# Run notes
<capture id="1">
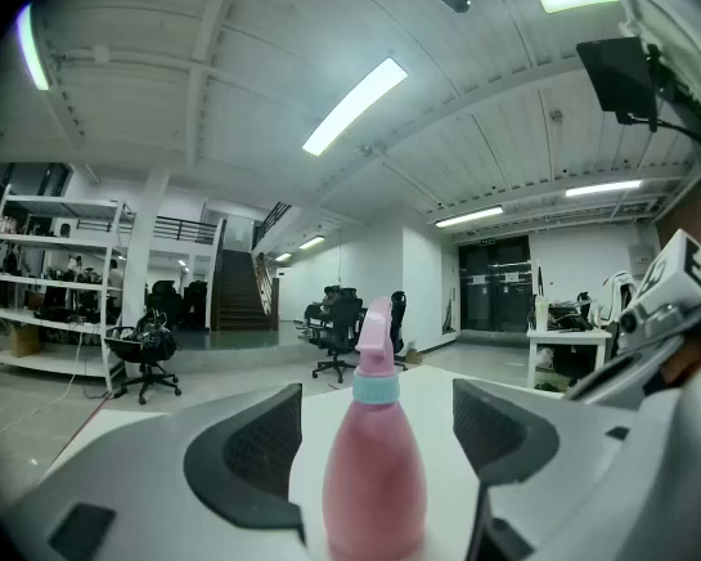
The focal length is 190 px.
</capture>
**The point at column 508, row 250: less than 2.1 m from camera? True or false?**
False.

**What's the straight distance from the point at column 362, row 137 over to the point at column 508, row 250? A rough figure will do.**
Roughly 4.5 m.

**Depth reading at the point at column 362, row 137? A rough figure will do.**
Roughly 2.0 m.

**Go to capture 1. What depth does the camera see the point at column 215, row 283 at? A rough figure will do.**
Roughly 3.9 m.

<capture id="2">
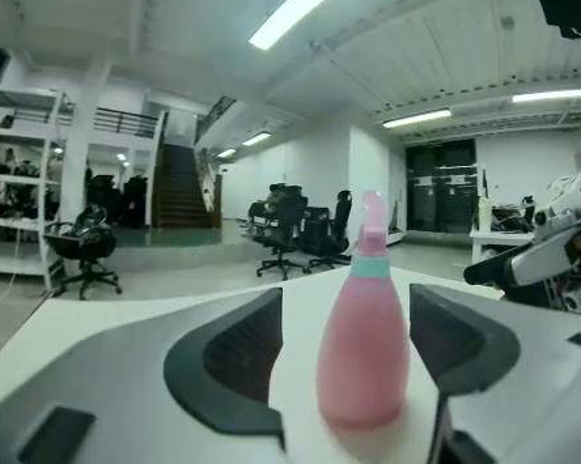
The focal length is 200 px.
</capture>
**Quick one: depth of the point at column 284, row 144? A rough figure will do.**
Roughly 4.4 m.

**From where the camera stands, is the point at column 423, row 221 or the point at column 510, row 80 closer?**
The point at column 510, row 80.

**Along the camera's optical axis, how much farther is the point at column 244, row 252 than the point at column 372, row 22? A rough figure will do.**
Roughly 2.0 m.

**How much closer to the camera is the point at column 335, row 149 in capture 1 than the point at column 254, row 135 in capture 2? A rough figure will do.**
2.4 m.

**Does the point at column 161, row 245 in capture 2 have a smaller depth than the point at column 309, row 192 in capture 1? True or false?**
True.

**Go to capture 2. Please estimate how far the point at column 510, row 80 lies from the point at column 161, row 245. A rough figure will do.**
Roughly 5.6 m.

